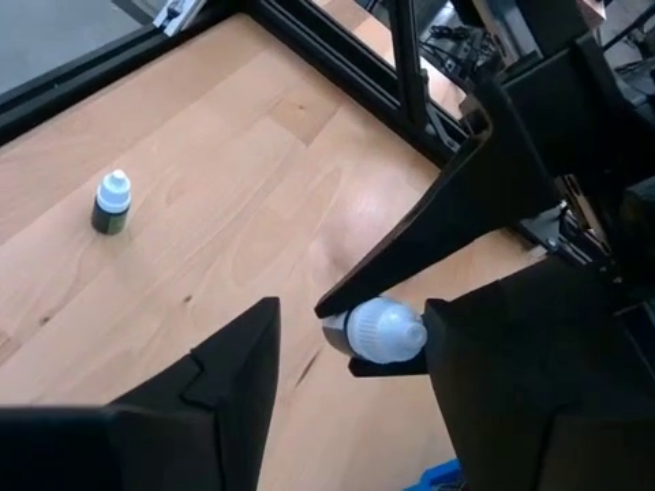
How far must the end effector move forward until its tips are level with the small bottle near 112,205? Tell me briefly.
13.1 centimetres along the approach axis.
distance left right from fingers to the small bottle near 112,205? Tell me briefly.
Maybe 11.9 centimetres left.
